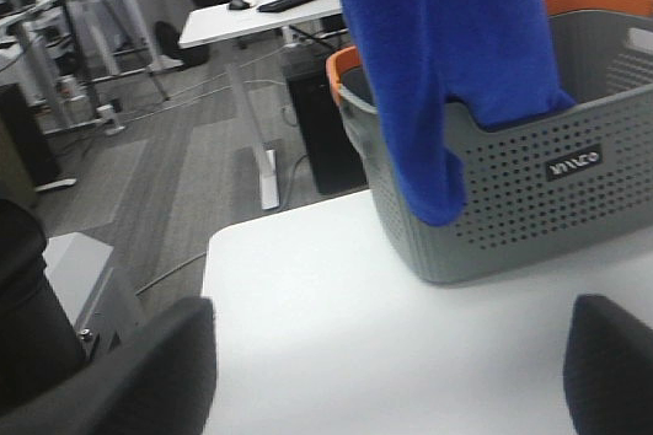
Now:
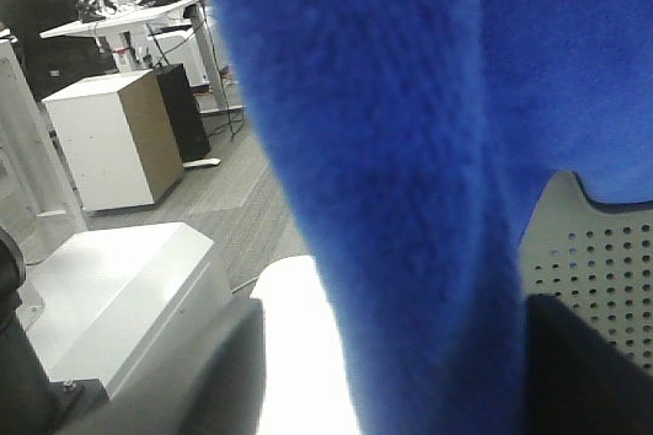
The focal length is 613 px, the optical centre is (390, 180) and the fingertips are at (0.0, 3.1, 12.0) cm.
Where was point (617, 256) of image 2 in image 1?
[498, 162]
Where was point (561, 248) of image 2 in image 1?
[463, 161]
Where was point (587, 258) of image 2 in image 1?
[479, 166]
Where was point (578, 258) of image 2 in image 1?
[474, 167]
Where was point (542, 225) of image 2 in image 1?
[450, 146]
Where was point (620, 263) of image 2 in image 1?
[500, 167]
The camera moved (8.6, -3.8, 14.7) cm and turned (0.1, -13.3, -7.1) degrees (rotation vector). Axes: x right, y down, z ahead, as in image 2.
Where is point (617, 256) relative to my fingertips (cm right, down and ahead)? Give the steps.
Match in image 1: (498, 162)
Lens distortion: small
Without the rotation = (498, 162) rotated by (-0.1, 13.3, 7.1) degrees = (655, 186)
Shift in y = 186 - 256 = -70 px
Pixels from centre = 186 - 180 = 6 px
Depth = (focal length × move down - pixels from centre × move ahead) / shift = (613 × (-3.8) - 6 × 14.7) / (-70) = (-2329.4 - 88.2) / (-70) = -2417.6 / (-70) = 34.5 cm
Right of the camera = (x - centre x) × depth / focal length = (617 - 390) × 34.5 / 613 = 12.8 cm
Down from the camera = (y - centre y) × depth / focal length = (256 - 180) × 34.5 / 613 = 4.3 cm
Offset = (right, down, depth) - fingertips = (12.8, 4.3, 34.5) - (0.0, 3.1, 12.0) = (12.8, 1.2, 22.5) cm
Would closing now pinch that exact spot? no
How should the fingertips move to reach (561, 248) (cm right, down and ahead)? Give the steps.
Match in image 1: (463, 161)
Lens distortion: small
Without the rotation = (463, 161) rotated by (-0.1, 13.3, 7.1) degrees = (616, 180)
Shift in y = 180 - 248 = -68 px
Pixels from centre = 180 - 180 = 0 px
Depth = (focal length × move down - pixels from centre × move ahead) / shift = (613 × (-3.8) - 0 × 14.7) / (-68) = (-2329.4 - 0) / (-68) = -2329.4 / (-68) = 34.3 cm
Right of the camera = (x - centre x) × depth / focal length = (561 - 390) × 34.3 / 613 = 9.6 cm
Down from the camera = (y - centre y) × depth / focal length = (248 - 180) × 34.3 / 613 = 3.8 cm
Offset = (right, down, depth) - fingertips = (9.6, 3.8, 34.3) - (0.0, 3.1, 12.0) = (9.6, 0.7, 22.3) cm
Would closing now pinch that exact spot? no
